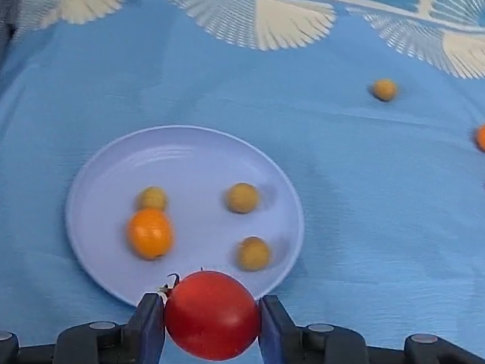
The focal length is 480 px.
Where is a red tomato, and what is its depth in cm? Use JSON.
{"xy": [211, 316], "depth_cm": 13.7}
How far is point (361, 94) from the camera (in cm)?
54.8
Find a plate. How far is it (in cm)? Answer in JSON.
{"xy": [193, 163], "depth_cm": 44.2}
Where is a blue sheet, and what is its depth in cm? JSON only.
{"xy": [410, 247], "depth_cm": 41.6}
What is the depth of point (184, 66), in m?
0.537
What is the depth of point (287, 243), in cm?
39.0
